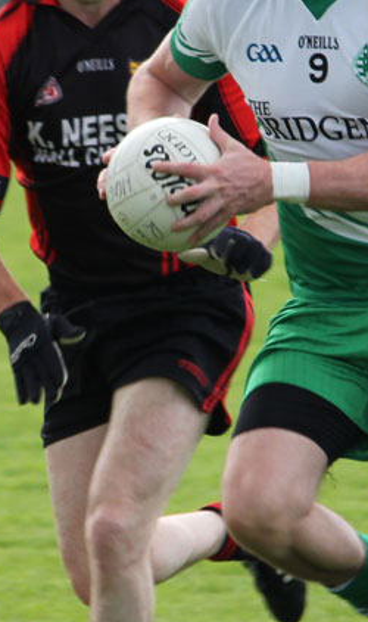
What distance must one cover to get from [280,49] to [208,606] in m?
3.98

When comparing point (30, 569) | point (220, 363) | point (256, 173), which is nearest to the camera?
point (256, 173)

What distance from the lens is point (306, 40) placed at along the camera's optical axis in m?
8.21

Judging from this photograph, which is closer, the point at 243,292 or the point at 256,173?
the point at 256,173

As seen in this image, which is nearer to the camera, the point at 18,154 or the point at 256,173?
the point at 256,173

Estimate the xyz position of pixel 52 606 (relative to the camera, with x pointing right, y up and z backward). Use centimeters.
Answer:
(-45, -102, -1183)

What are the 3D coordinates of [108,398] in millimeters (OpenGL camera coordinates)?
(-210, -243, -9512)

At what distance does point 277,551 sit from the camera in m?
8.33

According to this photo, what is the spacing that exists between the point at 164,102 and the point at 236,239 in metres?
0.83

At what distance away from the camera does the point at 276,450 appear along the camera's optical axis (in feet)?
26.9

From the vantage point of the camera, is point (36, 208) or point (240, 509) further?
point (36, 208)

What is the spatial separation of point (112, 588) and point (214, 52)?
1.41 metres

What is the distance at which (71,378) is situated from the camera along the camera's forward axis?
9459 mm

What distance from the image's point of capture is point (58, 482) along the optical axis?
31.2 feet

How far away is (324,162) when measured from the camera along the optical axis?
7.81 m

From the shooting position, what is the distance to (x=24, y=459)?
16200 mm

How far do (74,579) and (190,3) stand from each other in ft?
5.92

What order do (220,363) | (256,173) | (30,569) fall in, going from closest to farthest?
(256,173) < (220,363) < (30,569)

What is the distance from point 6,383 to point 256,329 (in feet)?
8.59

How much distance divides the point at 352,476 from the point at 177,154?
24.4ft

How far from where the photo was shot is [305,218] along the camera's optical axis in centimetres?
865

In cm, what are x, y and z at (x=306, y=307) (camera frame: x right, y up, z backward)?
(32, 1, -878)

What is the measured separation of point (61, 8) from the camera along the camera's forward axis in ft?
31.6
